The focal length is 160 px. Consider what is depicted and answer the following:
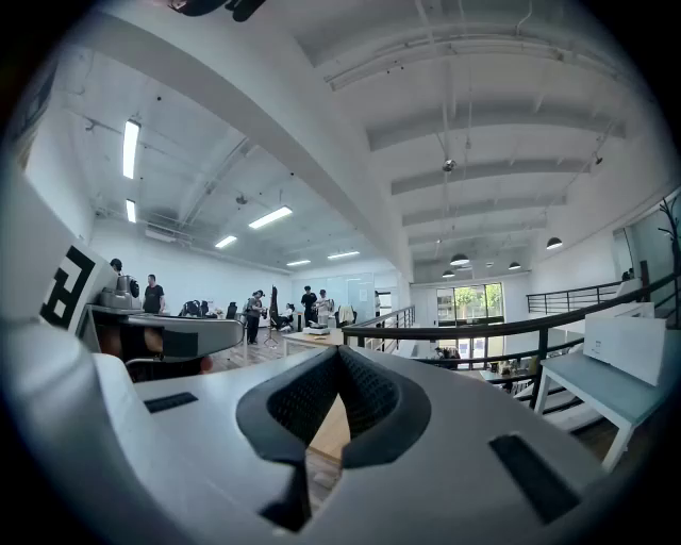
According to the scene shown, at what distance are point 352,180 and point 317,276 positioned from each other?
224.66 inches

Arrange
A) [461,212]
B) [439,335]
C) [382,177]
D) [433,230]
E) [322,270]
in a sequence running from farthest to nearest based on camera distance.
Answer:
[322,270] → [433,230] → [461,212] → [382,177] → [439,335]

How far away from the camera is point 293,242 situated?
667.5 centimetres

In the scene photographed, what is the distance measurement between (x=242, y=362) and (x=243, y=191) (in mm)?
3903

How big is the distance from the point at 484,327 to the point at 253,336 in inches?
223.70

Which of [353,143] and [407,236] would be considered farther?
[407,236]

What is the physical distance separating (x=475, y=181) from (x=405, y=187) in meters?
1.764

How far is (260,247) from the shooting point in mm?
6524

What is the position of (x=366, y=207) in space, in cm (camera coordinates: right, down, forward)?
(33.8, -81.8, 200.5)

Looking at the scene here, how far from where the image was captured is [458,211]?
13.177 ft

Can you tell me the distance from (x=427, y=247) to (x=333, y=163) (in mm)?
6252

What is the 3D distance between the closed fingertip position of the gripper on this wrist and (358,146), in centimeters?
253.8

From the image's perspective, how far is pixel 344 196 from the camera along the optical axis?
4.963ft

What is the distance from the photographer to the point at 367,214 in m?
2.002

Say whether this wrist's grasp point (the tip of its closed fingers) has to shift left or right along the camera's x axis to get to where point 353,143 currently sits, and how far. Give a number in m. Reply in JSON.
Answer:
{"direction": "right", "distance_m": 0.179}

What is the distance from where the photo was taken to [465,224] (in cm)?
458.6

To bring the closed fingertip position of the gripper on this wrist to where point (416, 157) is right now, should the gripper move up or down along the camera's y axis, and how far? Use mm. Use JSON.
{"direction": "up", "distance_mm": 2271}

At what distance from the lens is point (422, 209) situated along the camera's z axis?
4.369 metres

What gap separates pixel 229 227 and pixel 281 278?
3400 millimetres

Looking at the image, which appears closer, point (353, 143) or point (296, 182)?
point (353, 143)

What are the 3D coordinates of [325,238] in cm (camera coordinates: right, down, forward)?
(-63.5, -125.0, 644.9)

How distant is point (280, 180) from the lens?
10.367 ft

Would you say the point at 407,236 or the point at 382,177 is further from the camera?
the point at 407,236

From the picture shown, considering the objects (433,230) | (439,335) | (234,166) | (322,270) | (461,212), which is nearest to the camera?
(439,335)

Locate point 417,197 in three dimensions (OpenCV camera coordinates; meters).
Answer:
(2.051, -1.926, 3.841)

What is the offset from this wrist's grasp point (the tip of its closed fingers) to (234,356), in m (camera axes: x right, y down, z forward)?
(-2.453, 1.955, 2.968)

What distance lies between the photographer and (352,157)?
1747 mm
